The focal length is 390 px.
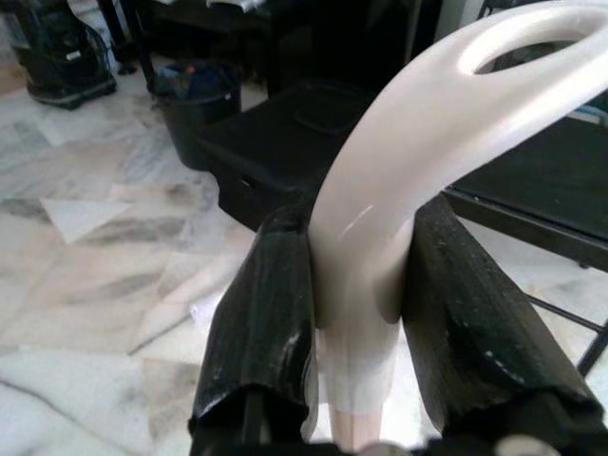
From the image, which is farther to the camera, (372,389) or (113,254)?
(113,254)

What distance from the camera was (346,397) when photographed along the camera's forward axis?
0.342ft

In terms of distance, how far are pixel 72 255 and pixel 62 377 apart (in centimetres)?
32.9

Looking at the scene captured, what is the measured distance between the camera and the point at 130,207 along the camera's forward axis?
1119 mm

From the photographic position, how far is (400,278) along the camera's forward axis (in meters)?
0.072

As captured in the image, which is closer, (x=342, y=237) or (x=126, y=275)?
(x=342, y=237)

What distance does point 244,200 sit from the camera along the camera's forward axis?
37.65 inches

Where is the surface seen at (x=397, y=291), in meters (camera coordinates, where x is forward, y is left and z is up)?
(0.074, -0.018, -0.013)

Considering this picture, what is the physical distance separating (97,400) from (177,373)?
0.157 metres

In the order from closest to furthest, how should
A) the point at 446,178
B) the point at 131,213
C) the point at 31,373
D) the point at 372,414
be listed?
the point at 446,178 → the point at 372,414 → the point at 31,373 → the point at 131,213

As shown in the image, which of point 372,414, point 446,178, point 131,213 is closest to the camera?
point 446,178

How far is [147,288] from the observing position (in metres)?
0.930

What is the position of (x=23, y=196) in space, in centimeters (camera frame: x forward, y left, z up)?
(116.1, 84.8, 8.4)

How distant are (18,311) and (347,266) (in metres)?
1.084

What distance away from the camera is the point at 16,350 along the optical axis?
0.836 metres

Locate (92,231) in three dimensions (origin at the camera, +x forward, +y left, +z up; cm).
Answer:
(105.7, 58.2, -2.0)

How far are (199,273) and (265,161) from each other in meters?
0.327

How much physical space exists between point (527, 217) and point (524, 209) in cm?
1.2

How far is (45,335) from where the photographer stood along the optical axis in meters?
0.855

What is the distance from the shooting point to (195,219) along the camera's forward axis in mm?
1078

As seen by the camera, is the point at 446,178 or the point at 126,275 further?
the point at 126,275

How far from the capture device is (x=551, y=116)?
64mm

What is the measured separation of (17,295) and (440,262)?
1.127 metres
